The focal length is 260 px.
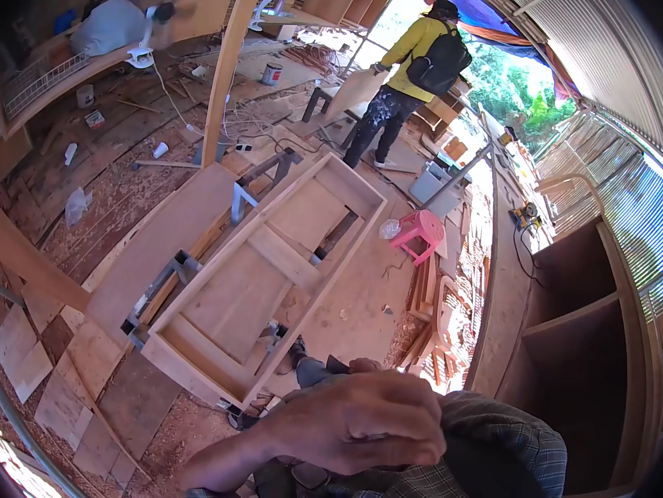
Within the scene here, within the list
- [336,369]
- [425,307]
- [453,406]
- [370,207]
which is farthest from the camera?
[425,307]

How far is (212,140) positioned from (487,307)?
140.1 cm

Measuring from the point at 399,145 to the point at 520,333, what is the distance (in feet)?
7.920

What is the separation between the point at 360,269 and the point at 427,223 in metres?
0.562

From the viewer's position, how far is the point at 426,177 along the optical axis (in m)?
2.027

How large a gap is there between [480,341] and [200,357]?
0.842 metres

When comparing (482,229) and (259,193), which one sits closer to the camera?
(259,193)

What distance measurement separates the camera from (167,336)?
66.5cm

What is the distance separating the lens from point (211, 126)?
3.424ft

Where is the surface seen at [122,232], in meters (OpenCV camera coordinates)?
(-1.161, -0.097, 1.058)

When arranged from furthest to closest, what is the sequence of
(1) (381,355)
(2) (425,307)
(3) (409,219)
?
(3) (409,219), (2) (425,307), (1) (381,355)

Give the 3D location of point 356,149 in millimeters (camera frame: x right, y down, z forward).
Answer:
(180, -691, 1679)

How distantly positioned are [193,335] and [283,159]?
95.6cm

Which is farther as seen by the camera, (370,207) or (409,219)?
(409,219)

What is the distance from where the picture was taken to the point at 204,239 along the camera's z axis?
3.859 ft

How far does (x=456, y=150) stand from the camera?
3.186 meters

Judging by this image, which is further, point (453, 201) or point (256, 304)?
point (453, 201)

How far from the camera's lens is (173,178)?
1.331 metres

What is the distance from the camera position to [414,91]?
135.3 cm

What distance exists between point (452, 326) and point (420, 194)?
1.161m

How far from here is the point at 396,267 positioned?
167.5 centimetres

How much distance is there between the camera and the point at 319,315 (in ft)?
4.393

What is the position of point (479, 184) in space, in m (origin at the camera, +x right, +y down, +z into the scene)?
(2.219, -0.979, 3.272)
